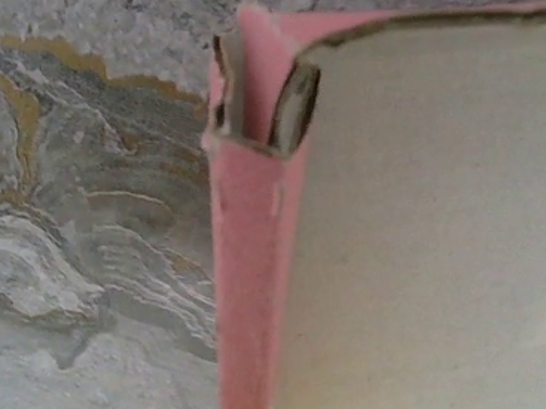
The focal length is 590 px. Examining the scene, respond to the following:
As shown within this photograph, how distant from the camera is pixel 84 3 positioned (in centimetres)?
9.2

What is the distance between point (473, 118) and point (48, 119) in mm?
72

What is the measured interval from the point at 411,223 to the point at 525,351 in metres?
0.04

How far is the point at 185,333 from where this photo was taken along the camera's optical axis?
0.12m

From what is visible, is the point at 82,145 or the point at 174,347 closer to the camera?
the point at 82,145

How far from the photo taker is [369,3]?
0.315 feet

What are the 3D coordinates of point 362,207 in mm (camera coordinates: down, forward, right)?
(1, 105, 16)

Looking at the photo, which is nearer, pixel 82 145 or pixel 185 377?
pixel 82 145

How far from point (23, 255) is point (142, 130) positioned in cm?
3.5

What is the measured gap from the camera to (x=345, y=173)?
4.00 inches

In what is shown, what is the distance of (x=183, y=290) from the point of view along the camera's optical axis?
0.12 m

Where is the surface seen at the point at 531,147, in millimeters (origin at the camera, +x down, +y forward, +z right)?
(-10, 104, 44)

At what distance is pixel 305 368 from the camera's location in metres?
0.12

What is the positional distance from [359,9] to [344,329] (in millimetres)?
59

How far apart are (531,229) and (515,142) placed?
1.8 centimetres

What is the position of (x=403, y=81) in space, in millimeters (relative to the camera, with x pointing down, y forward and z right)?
(-20, 98, 21)

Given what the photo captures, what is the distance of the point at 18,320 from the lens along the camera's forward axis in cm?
11.6

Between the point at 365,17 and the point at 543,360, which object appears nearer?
the point at 365,17

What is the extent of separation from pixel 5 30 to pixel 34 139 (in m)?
0.02

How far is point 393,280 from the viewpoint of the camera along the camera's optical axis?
11.2 centimetres

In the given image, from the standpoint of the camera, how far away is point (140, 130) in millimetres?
102
